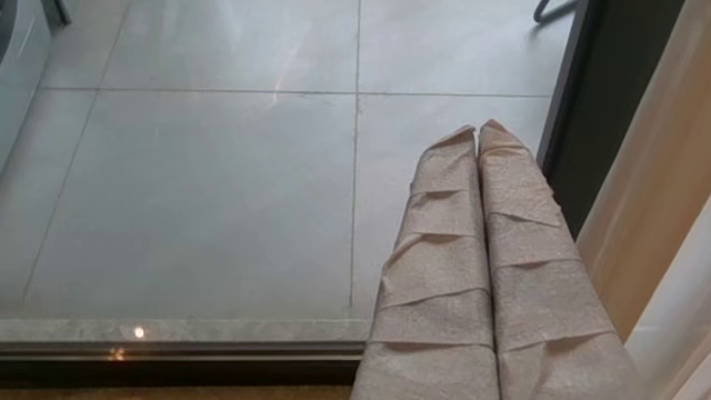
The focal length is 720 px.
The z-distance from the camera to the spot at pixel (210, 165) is 5 feet.
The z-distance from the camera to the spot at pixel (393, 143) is 5 feet.
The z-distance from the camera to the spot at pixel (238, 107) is 5 feet.
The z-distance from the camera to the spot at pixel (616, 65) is 2 feet.
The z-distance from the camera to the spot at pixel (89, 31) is 6 feet.
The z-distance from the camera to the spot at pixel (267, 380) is 4 feet.
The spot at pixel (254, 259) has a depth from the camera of 5 feet.
